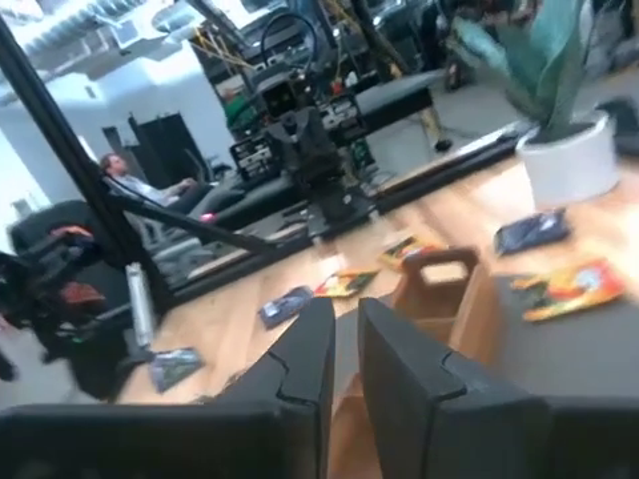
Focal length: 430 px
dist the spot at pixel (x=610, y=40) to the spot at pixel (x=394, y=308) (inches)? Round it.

188 in

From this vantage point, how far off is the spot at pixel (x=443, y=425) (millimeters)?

60 mm

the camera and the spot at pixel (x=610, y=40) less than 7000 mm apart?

yes

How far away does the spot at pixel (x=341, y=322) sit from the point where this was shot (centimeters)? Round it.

49 cm

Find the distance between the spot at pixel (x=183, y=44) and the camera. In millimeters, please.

4409 mm

